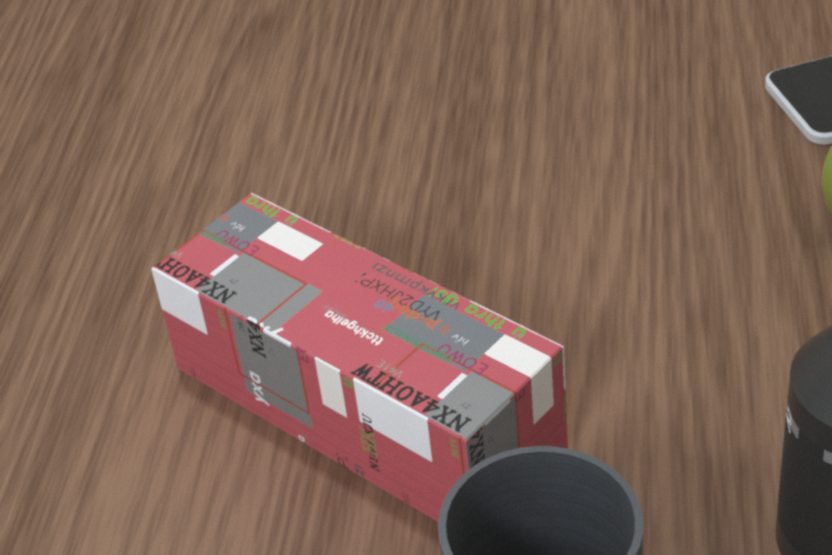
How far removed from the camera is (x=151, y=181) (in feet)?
3.137

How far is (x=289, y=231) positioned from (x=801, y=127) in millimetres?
321

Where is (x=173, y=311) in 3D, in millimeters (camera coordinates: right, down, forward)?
(-120, 17, 799)

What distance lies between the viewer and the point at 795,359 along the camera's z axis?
2.162ft

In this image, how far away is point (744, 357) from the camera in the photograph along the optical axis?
0.805m

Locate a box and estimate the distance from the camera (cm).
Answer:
[357,352], 73.1 cm

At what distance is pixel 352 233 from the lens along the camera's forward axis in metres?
0.904

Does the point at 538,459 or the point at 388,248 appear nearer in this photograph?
the point at 538,459

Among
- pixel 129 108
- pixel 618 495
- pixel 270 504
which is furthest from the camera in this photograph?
pixel 129 108

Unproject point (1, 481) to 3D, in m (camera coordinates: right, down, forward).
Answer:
(-0.202, 0.099, 0.787)

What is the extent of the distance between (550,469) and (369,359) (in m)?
0.124

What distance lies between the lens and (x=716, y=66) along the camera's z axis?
0.993 m

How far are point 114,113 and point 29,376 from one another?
0.760 feet

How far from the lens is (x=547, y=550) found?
668mm

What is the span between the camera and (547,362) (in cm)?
71.6

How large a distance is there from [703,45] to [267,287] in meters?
0.379

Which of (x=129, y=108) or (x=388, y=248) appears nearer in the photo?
(x=388, y=248)

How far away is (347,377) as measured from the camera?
72.1 centimetres
